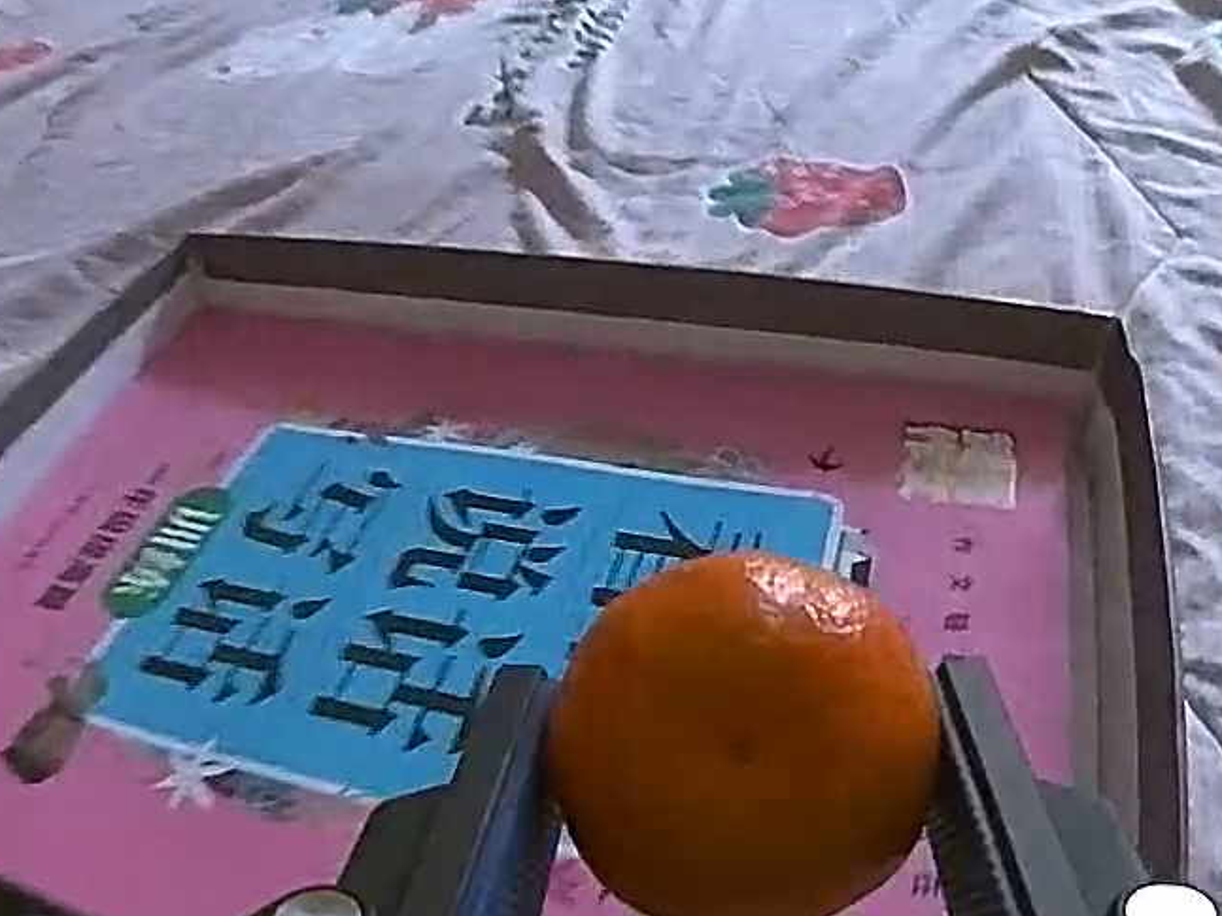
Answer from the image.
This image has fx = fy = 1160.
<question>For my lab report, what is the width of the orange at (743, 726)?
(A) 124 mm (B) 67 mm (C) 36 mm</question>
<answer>C</answer>
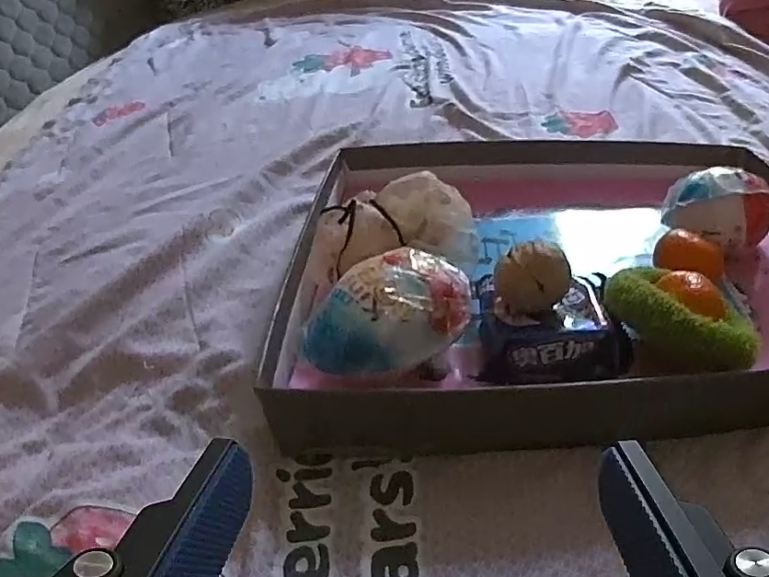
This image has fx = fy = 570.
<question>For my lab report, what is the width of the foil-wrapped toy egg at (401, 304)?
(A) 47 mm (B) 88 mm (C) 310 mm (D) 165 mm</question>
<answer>A</answer>
